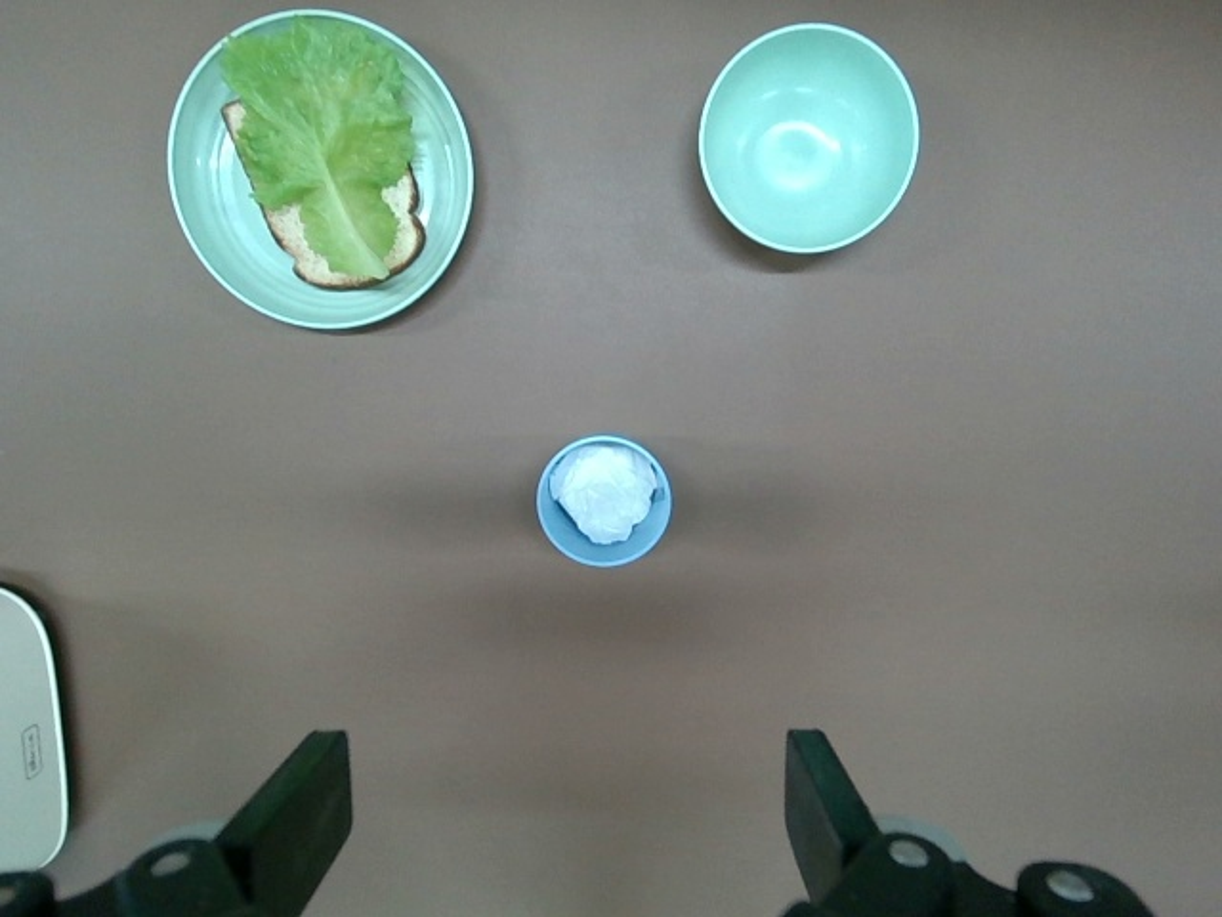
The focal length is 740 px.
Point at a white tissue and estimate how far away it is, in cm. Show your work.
Pixel: (604, 486)
Opposite edges: (573, 454), (639, 520)
Apparent size = sqrt((639 - 573)^2 + (520 - 454)^2) = 93 px
True size ≈ 6.2 cm
Depth = focal length * true size / apparent size = 740 * 6.2 / 93 = 49.3 cm
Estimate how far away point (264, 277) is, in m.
0.510
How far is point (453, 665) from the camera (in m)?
0.567
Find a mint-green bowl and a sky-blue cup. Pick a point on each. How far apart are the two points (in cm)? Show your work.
Mint-green bowl: at (808, 119), depth ≈ 49.0 cm
Sky-blue cup: at (562, 530), depth ≈ 49.6 cm
Gap in the image plane ≈ 31.9 cm
Depth gap = 49.6 - 49.0 = 0.6 cm
Distance = sqrt(gap in the image plane^2 + depth gap^2) = sqrt(31.9^2 + 0.6^2) = 31.9 cm
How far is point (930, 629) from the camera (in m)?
0.563
